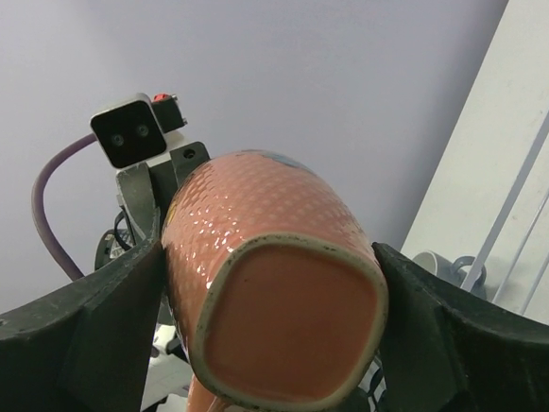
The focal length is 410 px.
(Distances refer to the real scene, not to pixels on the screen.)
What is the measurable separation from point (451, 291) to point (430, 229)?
62.4 cm

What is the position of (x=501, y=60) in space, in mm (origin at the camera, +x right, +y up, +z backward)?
(380, 245, -676)

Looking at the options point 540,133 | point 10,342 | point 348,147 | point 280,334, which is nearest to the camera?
point 10,342

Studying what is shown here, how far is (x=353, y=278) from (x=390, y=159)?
2.303 ft

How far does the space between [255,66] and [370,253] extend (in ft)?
2.17

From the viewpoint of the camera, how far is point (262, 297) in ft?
0.33

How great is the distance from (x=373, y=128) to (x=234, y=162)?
2.148 feet

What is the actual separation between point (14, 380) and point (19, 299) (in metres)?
0.78

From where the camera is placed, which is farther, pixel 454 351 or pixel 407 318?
pixel 407 318

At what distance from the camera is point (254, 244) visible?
0.10 meters

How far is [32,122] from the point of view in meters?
0.69

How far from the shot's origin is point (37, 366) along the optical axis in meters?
0.07

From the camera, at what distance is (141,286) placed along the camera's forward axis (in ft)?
0.39

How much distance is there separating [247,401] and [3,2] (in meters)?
0.80

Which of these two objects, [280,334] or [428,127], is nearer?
[280,334]

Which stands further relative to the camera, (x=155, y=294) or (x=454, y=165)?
(x=454, y=165)

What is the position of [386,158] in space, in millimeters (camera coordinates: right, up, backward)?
(209, 89, -765)

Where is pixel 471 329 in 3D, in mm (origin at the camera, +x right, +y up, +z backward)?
(35, -22, -73)

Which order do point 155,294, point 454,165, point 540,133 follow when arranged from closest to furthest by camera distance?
point 155,294
point 540,133
point 454,165

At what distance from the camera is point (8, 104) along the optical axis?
0.68 metres

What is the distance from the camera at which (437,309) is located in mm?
87

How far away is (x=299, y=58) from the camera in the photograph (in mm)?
727

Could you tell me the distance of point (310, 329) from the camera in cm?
10.3
